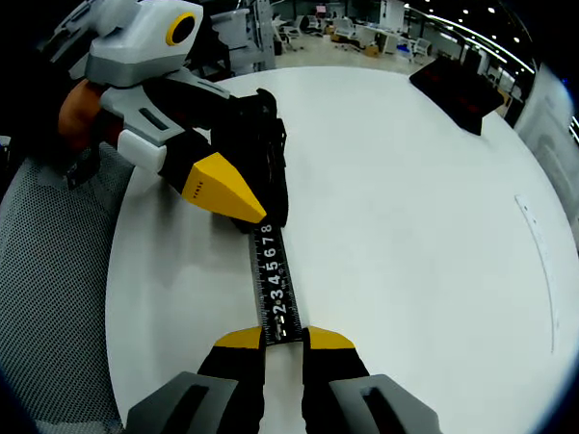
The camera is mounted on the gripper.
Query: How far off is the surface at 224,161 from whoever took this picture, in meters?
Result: 0.118m
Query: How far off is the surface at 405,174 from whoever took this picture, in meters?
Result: 0.180m
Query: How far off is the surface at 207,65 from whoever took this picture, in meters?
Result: 0.779m
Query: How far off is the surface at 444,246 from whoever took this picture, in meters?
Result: 0.141m
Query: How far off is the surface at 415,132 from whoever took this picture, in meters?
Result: 0.216m
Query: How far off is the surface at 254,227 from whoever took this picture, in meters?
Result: 0.152m
